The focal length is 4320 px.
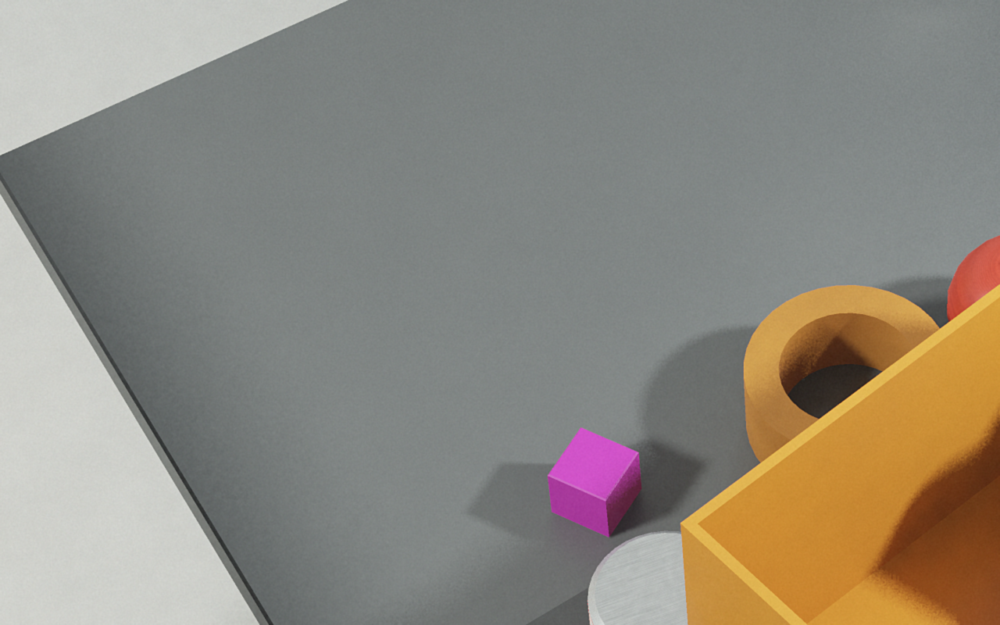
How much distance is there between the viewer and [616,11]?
8.579 ft

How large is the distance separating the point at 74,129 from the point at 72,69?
108.8 centimetres

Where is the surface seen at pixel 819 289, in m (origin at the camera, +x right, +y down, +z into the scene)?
(0.179, -0.013, 2.414)

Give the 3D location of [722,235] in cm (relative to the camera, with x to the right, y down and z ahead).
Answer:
(12.9, -4.5, 250.6)

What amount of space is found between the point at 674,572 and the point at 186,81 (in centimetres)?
48.8

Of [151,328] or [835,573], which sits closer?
[835,573]

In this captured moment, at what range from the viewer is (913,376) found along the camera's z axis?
7.348 ft

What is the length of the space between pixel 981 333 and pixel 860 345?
0.171 m

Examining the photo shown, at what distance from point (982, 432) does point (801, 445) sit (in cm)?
17.1

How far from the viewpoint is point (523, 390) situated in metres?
2.449

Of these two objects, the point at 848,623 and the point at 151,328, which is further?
the point at 151,328

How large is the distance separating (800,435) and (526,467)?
0.253m

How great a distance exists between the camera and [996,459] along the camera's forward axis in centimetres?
236.9

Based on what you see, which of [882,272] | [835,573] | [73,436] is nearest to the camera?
[835,573]

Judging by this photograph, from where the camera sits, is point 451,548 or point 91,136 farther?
point 91,136

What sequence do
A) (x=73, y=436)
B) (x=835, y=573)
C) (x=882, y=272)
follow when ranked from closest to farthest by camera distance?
(x=835, y=573), (x=882, y=272), (x=73, y=436)

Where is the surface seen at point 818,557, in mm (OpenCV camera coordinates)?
(169, 130, 2295)

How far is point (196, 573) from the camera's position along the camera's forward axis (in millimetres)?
3349

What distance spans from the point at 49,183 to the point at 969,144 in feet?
1.786

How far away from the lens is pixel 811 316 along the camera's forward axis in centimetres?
240.4

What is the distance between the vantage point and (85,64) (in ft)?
12.046

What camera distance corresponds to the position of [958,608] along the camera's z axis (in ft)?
7.658

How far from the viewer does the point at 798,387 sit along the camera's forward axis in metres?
2.436
